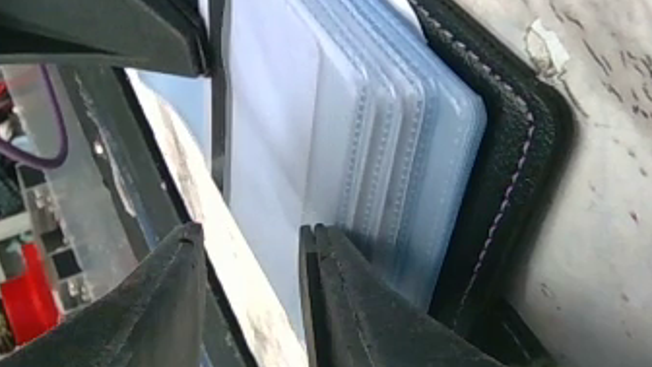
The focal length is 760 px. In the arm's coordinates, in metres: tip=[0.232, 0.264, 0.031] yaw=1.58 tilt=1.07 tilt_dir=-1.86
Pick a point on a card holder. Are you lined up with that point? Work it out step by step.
Card holder: at (528, 136)
Going straight down, the gripper lands at: (308, 223)
Offset right in the image ≈ 0.043 m
Offset up in the image ≈ 0.044 m
Image right, in the arm's axes = (cos(yaw), sin(yaw)) = (cos(1.58), sin(1.58)) = (-0.009, 1.000)
Image up, in the arm's axes = (-sin(yaw), cos(yaw)) = (-1.000, -0.009)
Move = offset right × image right + offset up × image up = 0.043 × (-0.009, 1.000) + 0.044 × (-1.000, -0.009) = (-0.044, 0.043) m
New position = tip + move = (0.232, 0.264) + (-0.044, 0.043) = (0.188, 0.307) m
Length of the move = √((-0.044)² + 0.043²) = 0.062 m
Lined up (within 0.02 m)? 0.062 ≥ 0.02, so no
